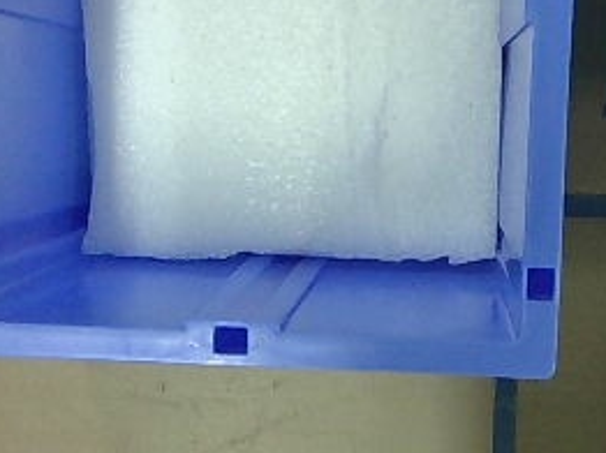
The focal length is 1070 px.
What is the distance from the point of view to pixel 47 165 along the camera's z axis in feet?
1.38

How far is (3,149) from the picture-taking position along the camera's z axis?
15.10 inches

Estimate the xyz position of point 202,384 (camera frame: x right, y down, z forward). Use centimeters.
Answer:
(-4.4, 7.0, 48.5)

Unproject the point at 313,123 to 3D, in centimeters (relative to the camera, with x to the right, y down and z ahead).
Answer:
(0.4, -4.1, 43.1)

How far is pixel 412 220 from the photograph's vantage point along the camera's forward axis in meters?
0.43

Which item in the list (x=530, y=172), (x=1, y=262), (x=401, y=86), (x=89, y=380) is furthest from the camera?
(x=89, y=380)

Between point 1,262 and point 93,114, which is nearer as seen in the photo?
point 1,262

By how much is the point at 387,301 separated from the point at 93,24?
0.537 feet

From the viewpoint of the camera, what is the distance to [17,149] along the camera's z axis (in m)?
0.40

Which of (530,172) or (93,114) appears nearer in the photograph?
(530,172)

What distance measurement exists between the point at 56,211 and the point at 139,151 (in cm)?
4.0

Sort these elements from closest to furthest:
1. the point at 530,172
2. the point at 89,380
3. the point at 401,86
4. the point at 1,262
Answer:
the point at 530,172
the point at 1,262
the point at 401,86
the point at 89,380

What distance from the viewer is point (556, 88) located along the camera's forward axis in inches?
12.53

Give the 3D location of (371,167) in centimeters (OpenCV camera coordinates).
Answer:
(2.7, -2.4, 43.1)

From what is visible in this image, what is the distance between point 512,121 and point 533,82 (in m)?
0.06

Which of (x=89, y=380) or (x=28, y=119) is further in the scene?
(x=89, y=380)

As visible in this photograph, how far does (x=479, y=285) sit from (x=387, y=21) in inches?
4.36

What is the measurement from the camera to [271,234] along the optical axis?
0.44 meters

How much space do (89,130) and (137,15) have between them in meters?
0.05

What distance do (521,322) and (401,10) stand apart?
0.497 ft

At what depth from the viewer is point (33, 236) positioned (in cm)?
41.2

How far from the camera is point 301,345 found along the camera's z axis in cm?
33.5

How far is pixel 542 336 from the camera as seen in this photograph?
0.33 meters
